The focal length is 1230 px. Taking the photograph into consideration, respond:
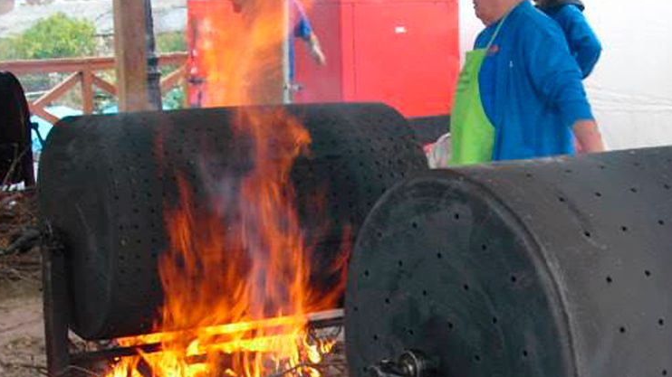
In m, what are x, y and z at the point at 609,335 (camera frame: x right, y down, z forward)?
(0.53, 0.28, 2.34)

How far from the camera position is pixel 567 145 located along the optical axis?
4560mm

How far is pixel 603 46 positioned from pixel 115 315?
6619 mm

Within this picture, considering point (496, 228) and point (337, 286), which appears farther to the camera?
point (337, 286)

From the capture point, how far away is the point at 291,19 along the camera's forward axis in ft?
28.7

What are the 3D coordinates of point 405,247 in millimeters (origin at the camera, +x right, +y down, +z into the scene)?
(153, 130, 2729)

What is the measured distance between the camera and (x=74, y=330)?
4409 millimetres

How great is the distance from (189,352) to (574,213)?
2.33 metres

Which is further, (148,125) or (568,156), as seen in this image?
(148,125)

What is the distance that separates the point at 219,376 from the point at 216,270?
36 cm

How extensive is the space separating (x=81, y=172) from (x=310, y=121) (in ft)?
2.78

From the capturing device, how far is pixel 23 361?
18.4 feet

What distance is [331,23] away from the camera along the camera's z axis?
1085 cm

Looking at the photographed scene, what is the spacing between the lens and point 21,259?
7.65 metres

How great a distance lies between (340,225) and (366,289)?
154 centimetres

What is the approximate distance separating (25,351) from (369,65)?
5.75m

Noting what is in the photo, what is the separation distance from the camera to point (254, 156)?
4.33 metres

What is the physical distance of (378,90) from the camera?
36.4ft

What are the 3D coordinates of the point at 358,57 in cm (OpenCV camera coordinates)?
(20, -116, 1093)

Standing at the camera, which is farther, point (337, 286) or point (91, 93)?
point (91, 93)

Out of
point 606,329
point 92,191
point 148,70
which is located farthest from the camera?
point 148,70

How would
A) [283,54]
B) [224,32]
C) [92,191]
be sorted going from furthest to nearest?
[224,32]
[283,54]
[92,191]

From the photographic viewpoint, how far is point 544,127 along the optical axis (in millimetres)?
4521
